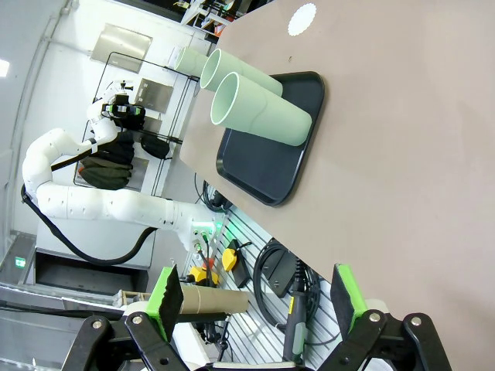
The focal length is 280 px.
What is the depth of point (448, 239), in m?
0.24
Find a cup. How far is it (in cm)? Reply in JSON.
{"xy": [244, 107], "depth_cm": 39.1}
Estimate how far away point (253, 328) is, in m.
0.72
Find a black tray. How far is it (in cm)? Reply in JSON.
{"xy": [261, 165], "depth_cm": 58.0}
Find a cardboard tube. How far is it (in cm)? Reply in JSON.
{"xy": [202, 299], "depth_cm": 69.0}
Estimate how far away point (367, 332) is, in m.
0.08
